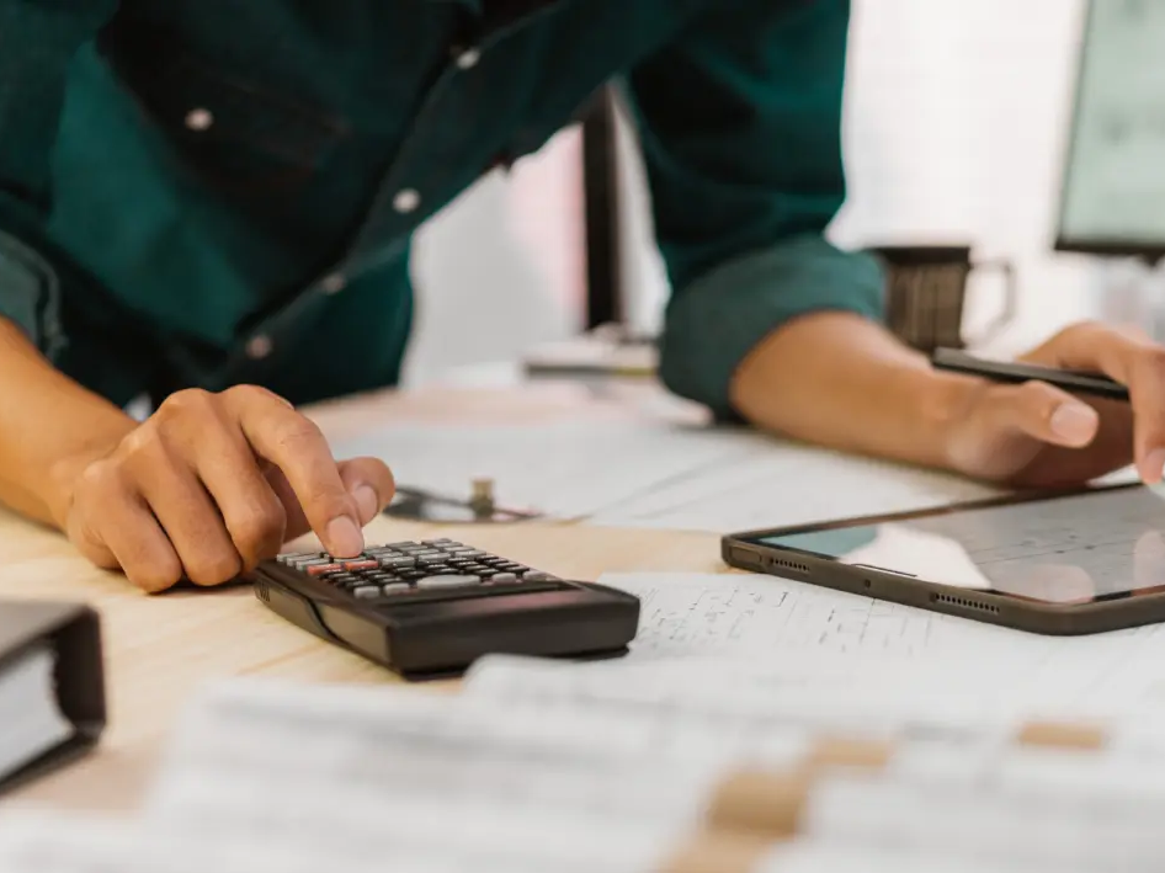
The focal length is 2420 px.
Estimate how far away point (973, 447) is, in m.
1.128
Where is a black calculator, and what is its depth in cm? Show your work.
Pixel: (443, 606)
Endpoints: (254, 587), (636, 623)
Span in the image = √((636 - 254)² + (623 - 587)²) = 384 px
Actual span ≈ 13.2 cm
Distance from the camera = focal length · actual span / span in the image = 2420 · 13.2 / 384 = 83.2 cm
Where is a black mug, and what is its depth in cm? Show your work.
Pixel: (937, 293)
Endpoints: (886, 287), (1015, 302)
Span in the image = √((1015 - 886)² + (302 - 287)²) = 130 px
Actual span ≈ 8.9 cm
Distance from the camera = focal length · actual span / span in the image = 2420 · 8.9 / 130 = 165.7 cm
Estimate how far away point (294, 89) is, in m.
1.312
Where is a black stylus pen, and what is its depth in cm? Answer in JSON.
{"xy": [1123, 393], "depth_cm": 107.7}
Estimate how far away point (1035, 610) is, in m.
0.856
